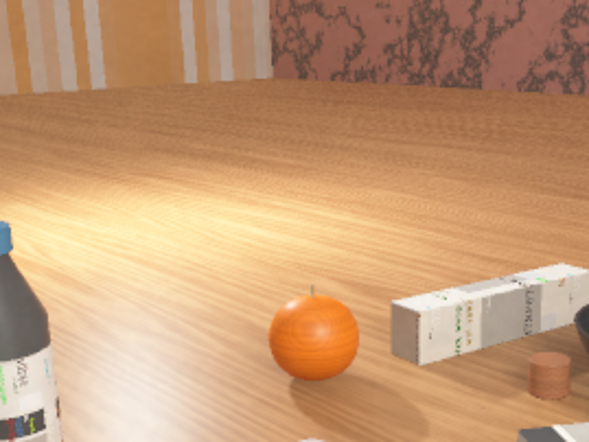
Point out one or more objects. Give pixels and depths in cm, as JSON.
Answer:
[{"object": "box", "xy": [487, 311], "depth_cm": 75.8}, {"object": "bottle", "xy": [1, 386], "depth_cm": 49.3}, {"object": "cylinder", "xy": [548, 375], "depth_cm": 64.7}]

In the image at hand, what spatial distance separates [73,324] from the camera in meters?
0.875

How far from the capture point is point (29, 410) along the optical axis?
50.3cm

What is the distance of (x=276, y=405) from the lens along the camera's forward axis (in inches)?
26.16

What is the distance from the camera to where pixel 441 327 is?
73.5 cm

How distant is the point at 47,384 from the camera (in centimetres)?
51.2

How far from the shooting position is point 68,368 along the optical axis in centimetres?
76.0
